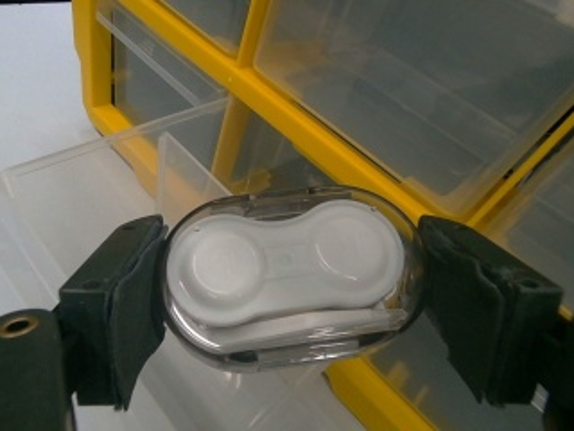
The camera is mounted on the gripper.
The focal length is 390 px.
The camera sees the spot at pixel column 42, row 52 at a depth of 34.1 centimetres.
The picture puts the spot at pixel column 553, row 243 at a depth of 13.1 centimetres.
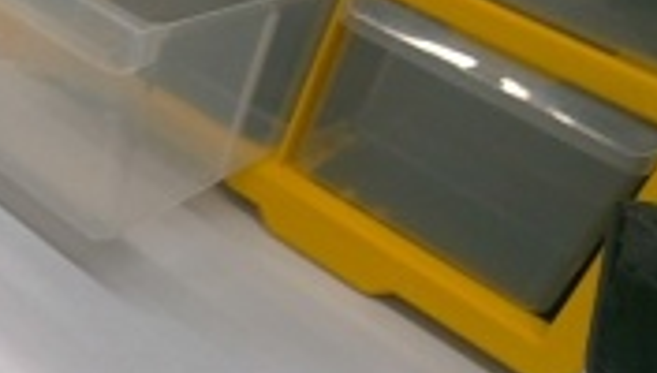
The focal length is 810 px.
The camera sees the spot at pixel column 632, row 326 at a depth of 9.5 centimetres.
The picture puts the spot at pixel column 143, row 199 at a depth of 26.8 centimetres.
